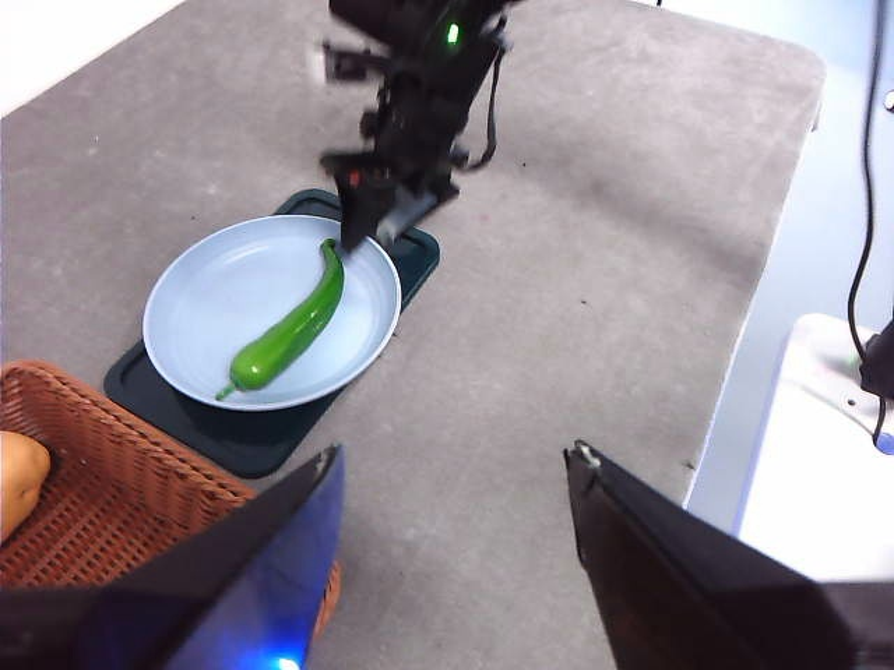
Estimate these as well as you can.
1. For the gripper to line up with the basket at 98,482, what vertical move in the tool frame is needed? (Unit: centimetres) Reply in plain English.
A correction of 17.8 centimeters down.
2. Does the basket at 98,482 lie left or right of the jaws? Reply in plain English.
left
3. what depth is the basket at 98,482 at
(Unit: centimetres) Reply in plain English.
That's 44.1 centimeters.
